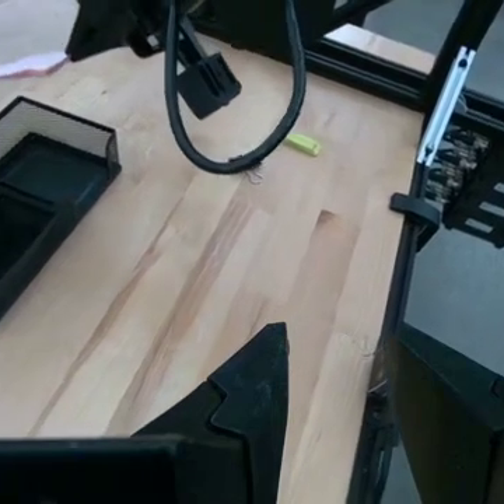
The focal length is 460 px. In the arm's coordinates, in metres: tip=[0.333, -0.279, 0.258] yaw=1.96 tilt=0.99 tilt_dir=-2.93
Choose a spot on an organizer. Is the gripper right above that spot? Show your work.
Organizer: at (17, 226)
Where the gripper would land: (210, 493)
Error right in the image ≈ -0.195 m
Error up in the image ≈ 0.209 m
Image right, in the arm's axes = (cos(yaw), sin(yaw)) = (cos(1.96), sin(1.96)) = (-0.379, 0.925)
Image up, in the arm's axes = (-sin(yaw), cos(yaw)) = (-0.925, -0.379)
Move = error right × image right + error up × image up = -0.195 × (-0.379, 0.925) + 0.209 × (-0.925, -0.379) = (-0.119, -0.260) m
New position = tip + move = (0.333, -0.279) + (-0.119, -0.260) = (0.214, -0.539) m
Length of the move = √((-0.119)² + (-0.260)²) = 0.286 m
Lined up (within 0.02 m)? 0.286 ≥ 0.02, so no
